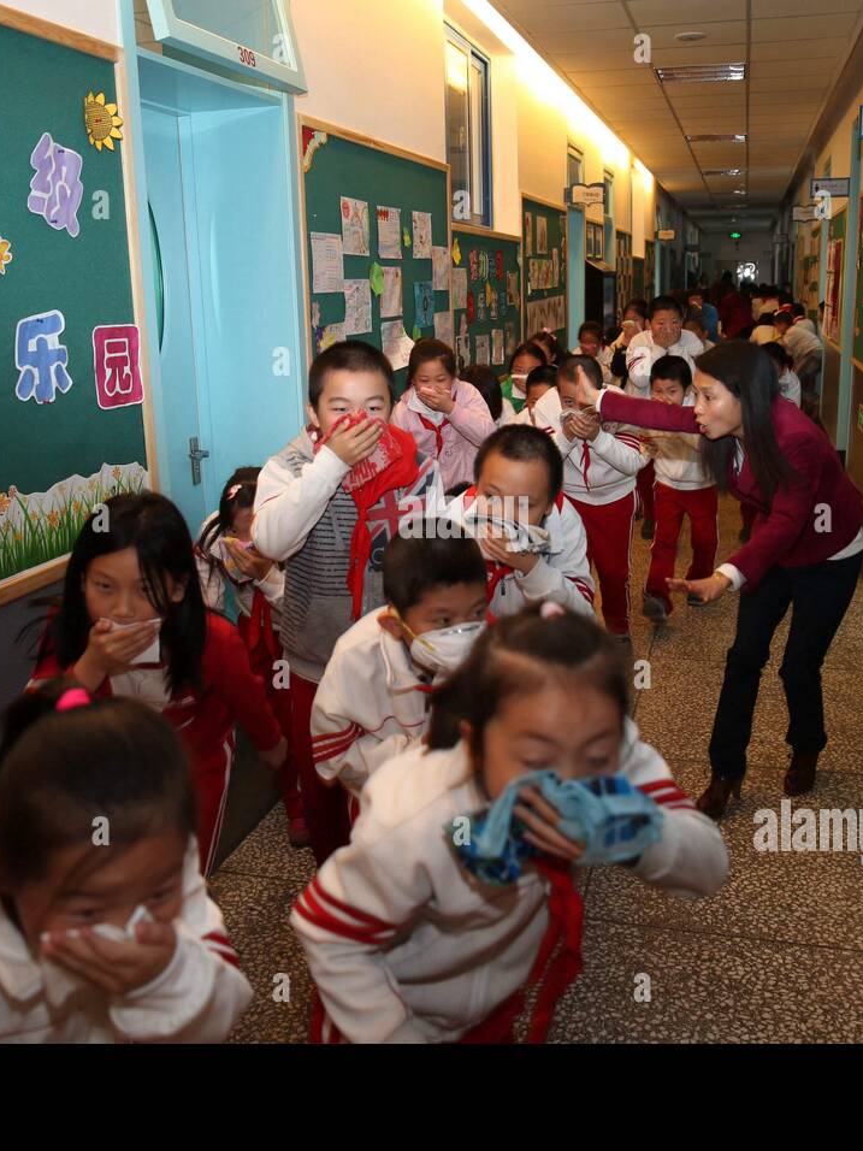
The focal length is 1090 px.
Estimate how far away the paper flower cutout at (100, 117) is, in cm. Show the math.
Opposite edges: (102, 92), (102, 151)
Actual size ≈ 16.6 cm
Apparent size = 151 - 92 = 59 px
Depth = focal length * actual size / apparent size = 1090 * 16.6 / 59 = 306.7 cm
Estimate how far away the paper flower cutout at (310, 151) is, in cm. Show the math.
Opposite edges: (309, 127), (307, 173)
Actual size ≈ 19.3 cm
Apparent size = sqrt((309 - 307)^2 + (173 - 127)^2) = 46 px
Depth = focal length * actual size / apparent size = 1090 * 19.3 / 46 = 457.3 cm
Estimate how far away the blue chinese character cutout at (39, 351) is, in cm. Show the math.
Opposite edges: (42, 312), (44, 405)
Actual size ≈ 24.0 cm
Apparent size = sqrt((44 - 42)^2 + (405 - 312)^2) = 93 px
Depth = focal length * actual size / apparent size = 1090 * 24.0 / 93 = 281.3 cm
